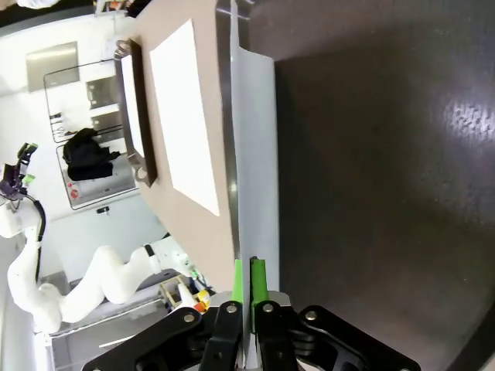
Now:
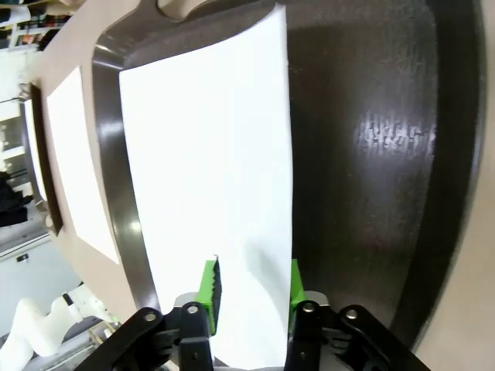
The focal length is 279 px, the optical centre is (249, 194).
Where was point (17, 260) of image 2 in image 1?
[97, 211]
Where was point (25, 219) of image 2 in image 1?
[110, 174]
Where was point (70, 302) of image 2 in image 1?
[151, 253]
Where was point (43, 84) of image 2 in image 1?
[144, 41]
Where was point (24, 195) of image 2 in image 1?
[110, 151]
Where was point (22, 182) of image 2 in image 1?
[108, 138]
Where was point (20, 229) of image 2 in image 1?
[103, 183]
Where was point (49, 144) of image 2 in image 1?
[149, 98]
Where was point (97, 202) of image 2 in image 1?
[203, 153]
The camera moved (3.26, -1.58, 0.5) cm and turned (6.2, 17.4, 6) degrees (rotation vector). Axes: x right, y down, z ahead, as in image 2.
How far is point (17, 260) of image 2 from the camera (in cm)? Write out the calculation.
Match in image 1: (97, 211)
Lens distortion: too large to triangulate
Depth by eye ≈ 329.5 cm
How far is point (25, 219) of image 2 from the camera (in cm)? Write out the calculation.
Match in image 1: (110, 174)
Lens distortion: too large to triangulate
Depth by eye ≈ 326.4 cm
